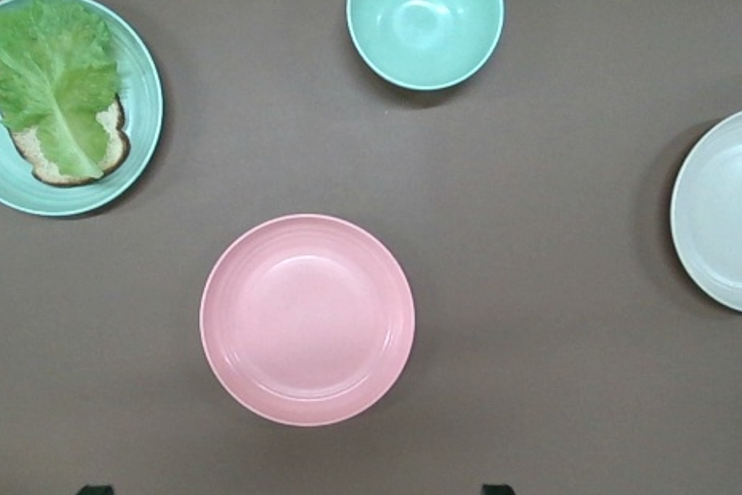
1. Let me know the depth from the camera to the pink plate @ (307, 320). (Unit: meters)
0.583 meters
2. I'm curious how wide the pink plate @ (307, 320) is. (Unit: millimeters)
196 millimeters
